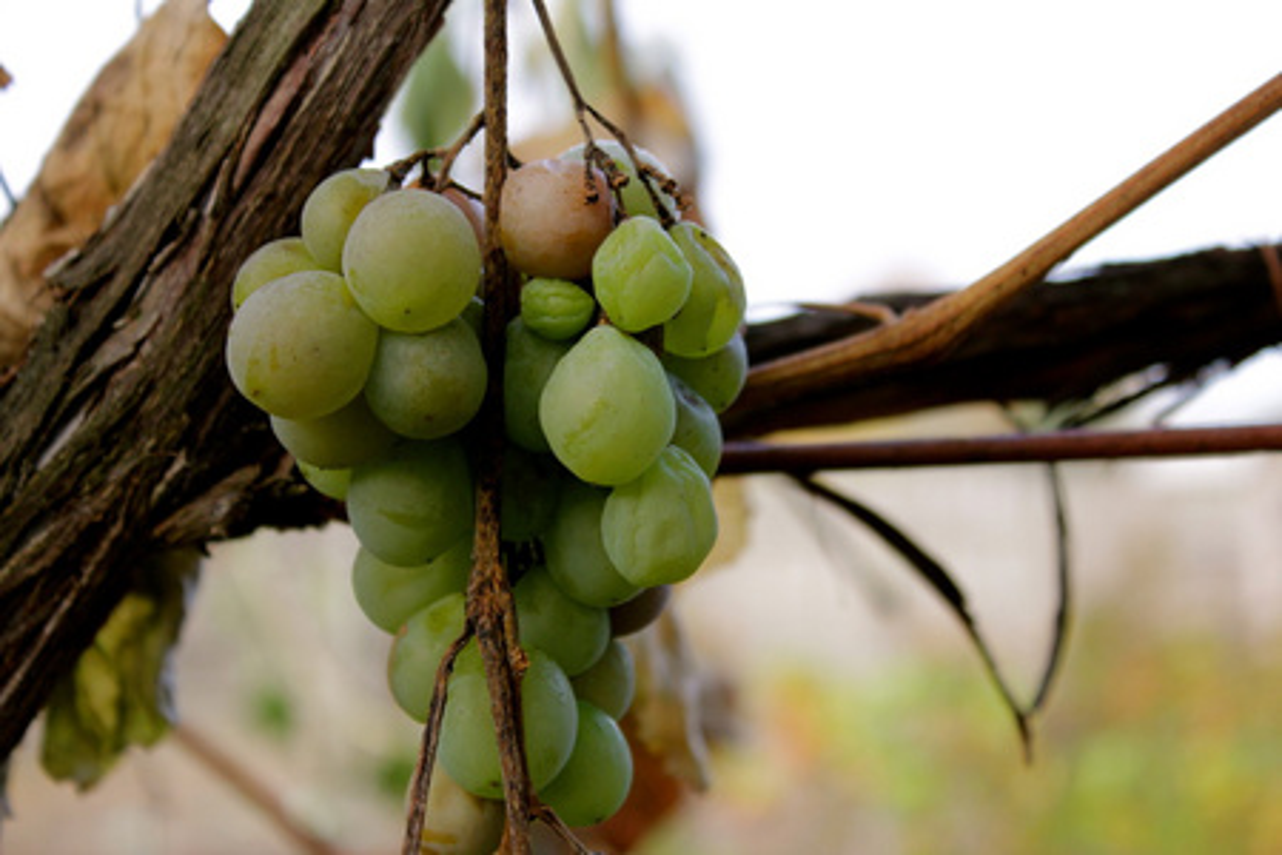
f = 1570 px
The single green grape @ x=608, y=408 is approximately 0.016 m in width.
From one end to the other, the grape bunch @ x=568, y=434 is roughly 0.081 m.
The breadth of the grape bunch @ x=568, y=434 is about 0.057 m.
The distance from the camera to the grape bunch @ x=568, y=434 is 0.189 m.
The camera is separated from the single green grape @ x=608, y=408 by 0.186 m.
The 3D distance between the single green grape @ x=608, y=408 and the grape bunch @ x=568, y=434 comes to 0.006 m.
